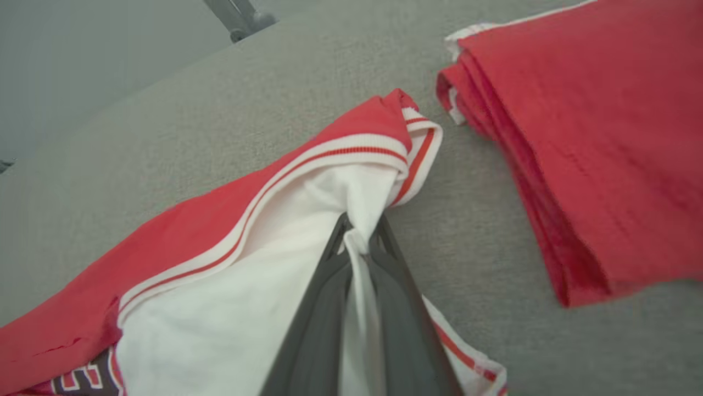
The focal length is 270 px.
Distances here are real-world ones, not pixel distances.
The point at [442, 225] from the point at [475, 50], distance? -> 0.08m
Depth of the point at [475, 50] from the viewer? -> 0.12m
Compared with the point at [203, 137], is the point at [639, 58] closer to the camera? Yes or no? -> yes
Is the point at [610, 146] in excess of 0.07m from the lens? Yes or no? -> yes
